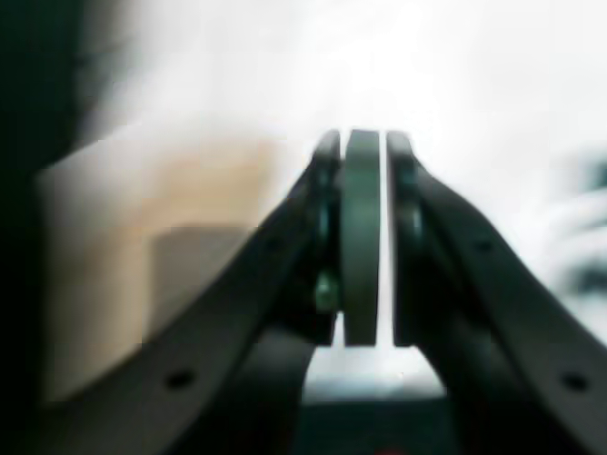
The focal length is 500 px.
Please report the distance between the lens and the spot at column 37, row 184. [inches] 7.4 inches
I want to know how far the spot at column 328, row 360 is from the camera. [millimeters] 200 millimeters
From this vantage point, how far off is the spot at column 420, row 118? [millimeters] 180 millimeters
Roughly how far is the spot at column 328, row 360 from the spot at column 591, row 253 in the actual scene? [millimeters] 115 millimeters
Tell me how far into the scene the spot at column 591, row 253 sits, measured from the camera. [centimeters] 19.0 centimeters
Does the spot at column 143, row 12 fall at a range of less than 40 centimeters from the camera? yes
